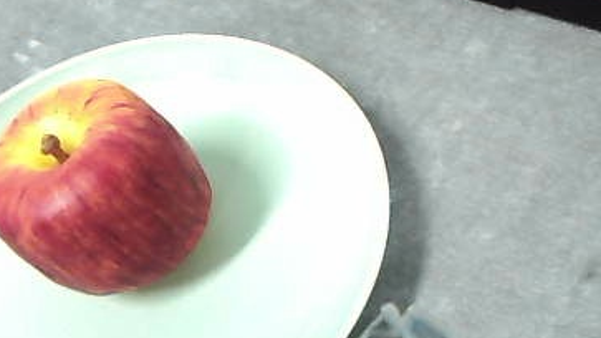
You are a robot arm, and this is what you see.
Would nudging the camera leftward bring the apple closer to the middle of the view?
Yes.
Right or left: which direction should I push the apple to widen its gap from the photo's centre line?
Left.
